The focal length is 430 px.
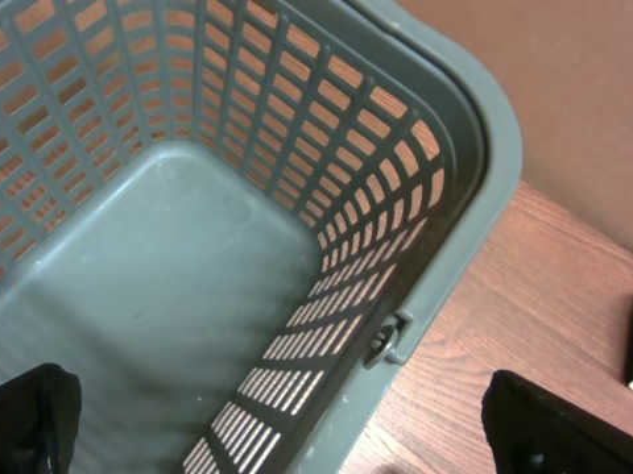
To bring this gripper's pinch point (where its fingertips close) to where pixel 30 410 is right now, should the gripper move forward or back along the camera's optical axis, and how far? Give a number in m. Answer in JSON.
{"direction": "back", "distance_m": 0.018}

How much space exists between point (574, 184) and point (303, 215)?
374 mm

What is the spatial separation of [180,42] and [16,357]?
1.049 feet

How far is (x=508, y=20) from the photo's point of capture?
0.484 m

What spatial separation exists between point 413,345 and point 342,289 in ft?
0.451

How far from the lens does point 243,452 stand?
24.0 centimetres

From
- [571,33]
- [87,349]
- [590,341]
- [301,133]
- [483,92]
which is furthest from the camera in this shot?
[590,341]

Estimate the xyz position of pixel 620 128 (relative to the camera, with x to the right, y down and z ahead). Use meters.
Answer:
(0.334, -0.120, 0.502)

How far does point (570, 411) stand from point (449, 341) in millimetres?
442

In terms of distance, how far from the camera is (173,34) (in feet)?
1.149

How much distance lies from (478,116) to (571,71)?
343 mm

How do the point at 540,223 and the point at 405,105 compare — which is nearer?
the point at 405,105

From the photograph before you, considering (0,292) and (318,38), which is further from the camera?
(0,292)

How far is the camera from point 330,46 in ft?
0.869

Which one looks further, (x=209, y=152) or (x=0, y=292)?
(x=209, y=152)

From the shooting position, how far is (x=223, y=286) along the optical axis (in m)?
0.434

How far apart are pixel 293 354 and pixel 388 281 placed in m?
0.119

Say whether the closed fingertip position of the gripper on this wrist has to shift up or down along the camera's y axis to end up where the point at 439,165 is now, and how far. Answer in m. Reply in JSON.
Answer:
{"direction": "up", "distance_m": 0.076}

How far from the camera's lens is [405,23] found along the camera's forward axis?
0.234 metres

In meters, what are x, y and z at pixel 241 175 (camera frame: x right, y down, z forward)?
(-0.083, -0.067, 0.466)

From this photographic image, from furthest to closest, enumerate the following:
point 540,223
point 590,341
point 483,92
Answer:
1. point 540,223
2. point 590,341
3. point 483,92

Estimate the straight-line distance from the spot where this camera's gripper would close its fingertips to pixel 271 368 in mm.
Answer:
260

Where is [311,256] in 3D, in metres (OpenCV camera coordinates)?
(-0.006, 0.020, 0.461)

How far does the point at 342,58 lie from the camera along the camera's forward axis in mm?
265

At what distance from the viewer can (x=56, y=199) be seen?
0.371 m

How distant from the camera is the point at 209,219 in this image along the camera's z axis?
0.453 meters

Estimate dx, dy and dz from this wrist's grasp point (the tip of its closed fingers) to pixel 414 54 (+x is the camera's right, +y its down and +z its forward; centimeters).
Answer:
(6.2, -13.2, 14.0)
